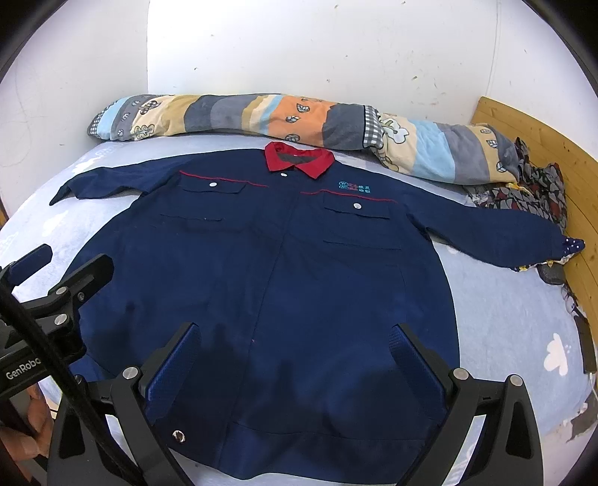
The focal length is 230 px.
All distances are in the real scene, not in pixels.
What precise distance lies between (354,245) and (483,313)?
0.818ft

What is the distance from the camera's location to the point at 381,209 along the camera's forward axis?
39.6cm

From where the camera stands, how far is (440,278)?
0.921 ft

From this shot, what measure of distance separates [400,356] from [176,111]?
35.26 inches

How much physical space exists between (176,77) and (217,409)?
1497mm

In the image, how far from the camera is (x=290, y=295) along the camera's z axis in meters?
0.243

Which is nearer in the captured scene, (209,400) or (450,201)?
(209,400)

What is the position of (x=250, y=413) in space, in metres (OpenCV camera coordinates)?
(-0.038, 0.133, 0.159)

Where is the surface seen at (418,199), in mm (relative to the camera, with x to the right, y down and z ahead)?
(272, -127, 443)

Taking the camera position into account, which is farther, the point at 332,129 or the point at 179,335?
the point at 332,129

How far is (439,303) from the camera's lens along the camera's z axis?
252 mm

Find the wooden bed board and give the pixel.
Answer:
(553, 157)

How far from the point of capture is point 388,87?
835 millimetres

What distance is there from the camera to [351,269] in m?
0.283

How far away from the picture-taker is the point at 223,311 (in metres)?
0.218

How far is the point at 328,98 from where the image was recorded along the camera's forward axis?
94.1 cm

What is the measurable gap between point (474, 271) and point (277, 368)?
385mm

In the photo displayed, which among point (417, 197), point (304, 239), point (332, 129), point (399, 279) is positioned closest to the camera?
point (399, 279)
